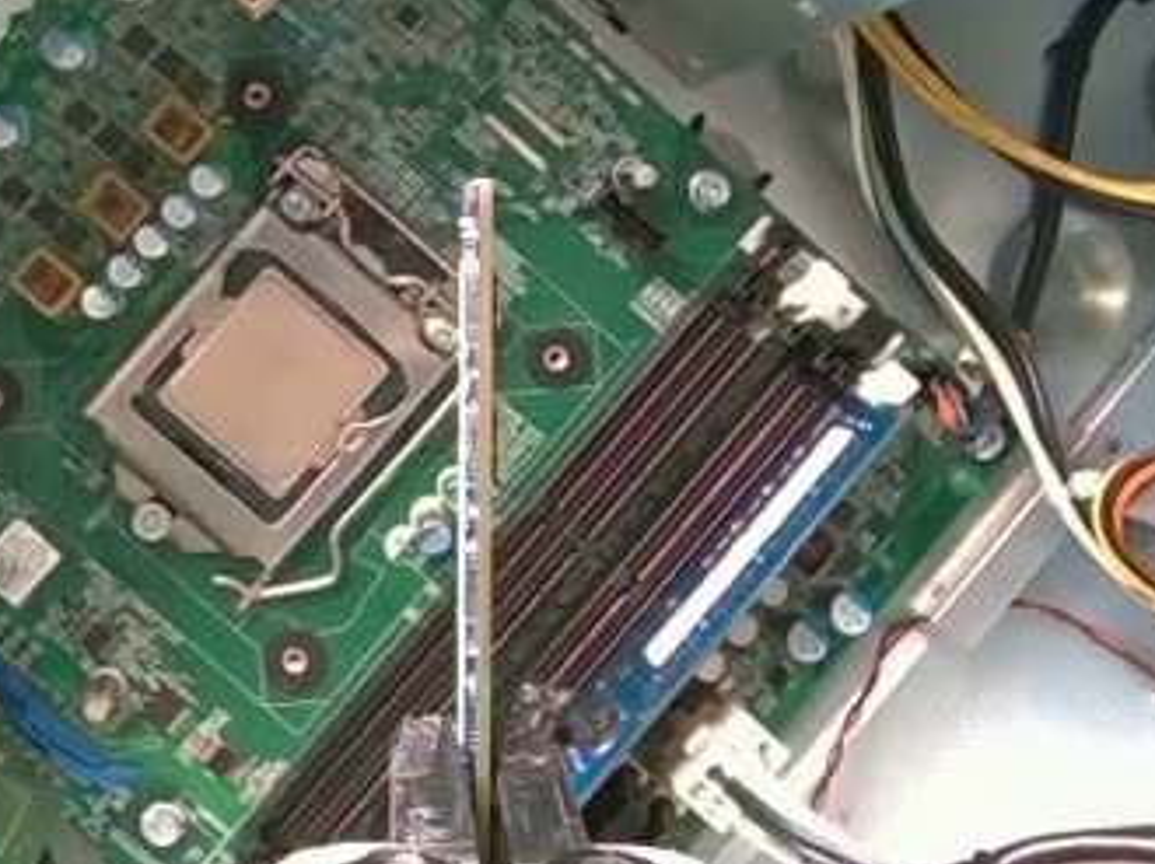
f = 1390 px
Which half of the picture (right or left) would you mask so that the CPU socket disappears?
A. left
B. right
A.
Want the CPU socket farther from the image centre? Push it from which side, right or left?
A. right
B. left
A.
